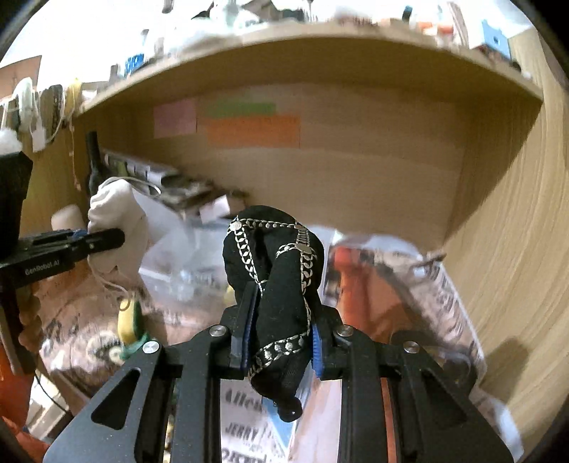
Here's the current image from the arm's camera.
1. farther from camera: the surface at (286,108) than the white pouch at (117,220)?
Yes.
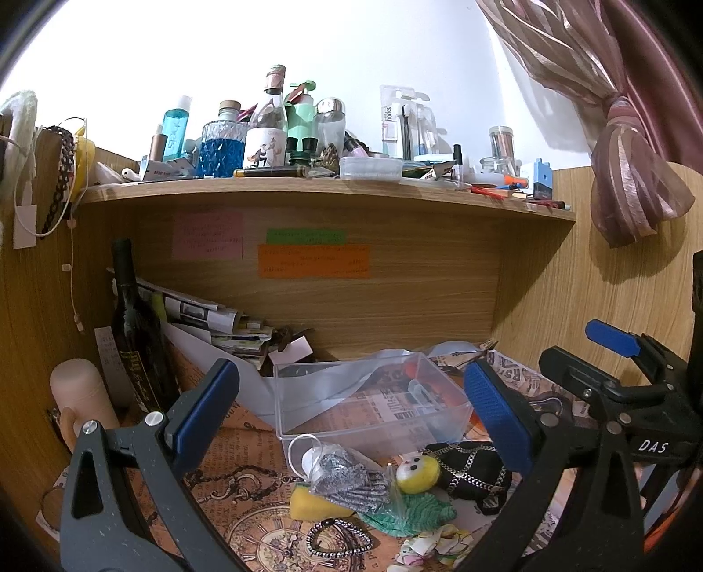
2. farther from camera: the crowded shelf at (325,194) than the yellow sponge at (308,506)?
Yes.
